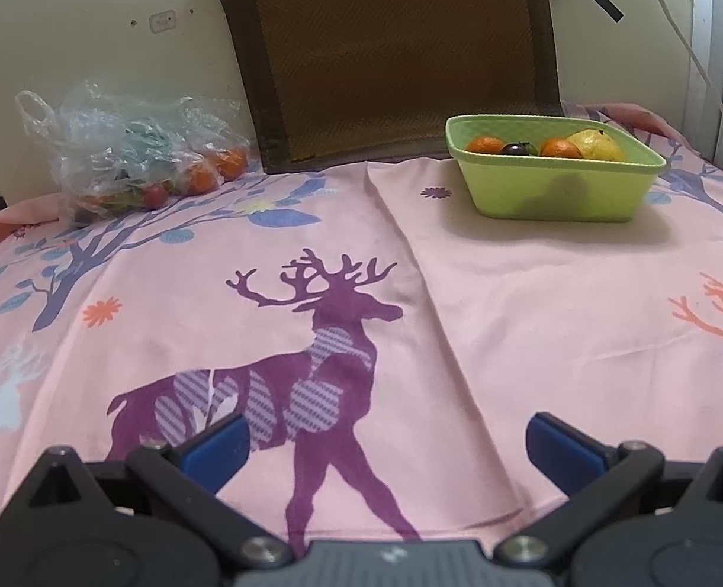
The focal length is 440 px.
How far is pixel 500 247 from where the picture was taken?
27.4 centimetres

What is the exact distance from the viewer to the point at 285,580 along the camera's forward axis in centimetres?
5.1

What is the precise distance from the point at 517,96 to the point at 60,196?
0.561 m

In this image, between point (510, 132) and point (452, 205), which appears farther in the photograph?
point (510, 132)

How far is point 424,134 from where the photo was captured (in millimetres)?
489

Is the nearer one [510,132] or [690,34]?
[510,132]

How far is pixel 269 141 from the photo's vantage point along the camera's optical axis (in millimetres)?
508

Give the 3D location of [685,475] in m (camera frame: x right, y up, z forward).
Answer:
(0.070, -0.039, 0.071)

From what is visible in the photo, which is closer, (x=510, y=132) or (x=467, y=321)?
(x=467, y=321)

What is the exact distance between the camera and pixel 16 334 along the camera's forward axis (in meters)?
0.261

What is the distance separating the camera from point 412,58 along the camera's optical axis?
45.9cm

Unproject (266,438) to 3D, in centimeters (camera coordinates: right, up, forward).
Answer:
(-4.1, -6.0, 17.5)

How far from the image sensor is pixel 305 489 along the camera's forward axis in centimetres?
15.3

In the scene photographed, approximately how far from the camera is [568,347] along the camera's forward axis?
19.5 cm

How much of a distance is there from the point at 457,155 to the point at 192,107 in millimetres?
342

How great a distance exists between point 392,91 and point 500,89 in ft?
0.442

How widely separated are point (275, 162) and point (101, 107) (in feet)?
0.776

